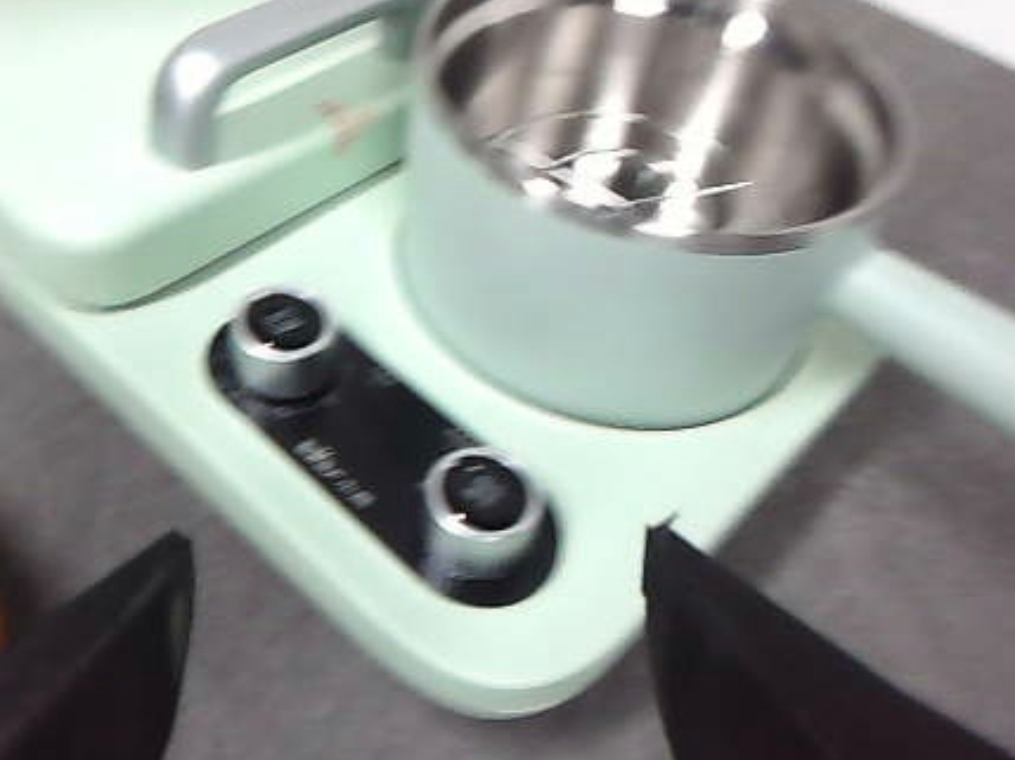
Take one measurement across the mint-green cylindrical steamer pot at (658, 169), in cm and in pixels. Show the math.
True size ≈ 13.0 cm
Opposite edges: (761, 395), (794, 8)
Size in the image = √((794 − 761)² + (395 − 8)²) = 388 px
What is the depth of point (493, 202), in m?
0.316
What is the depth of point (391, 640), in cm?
29.2
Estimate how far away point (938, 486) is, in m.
0.421
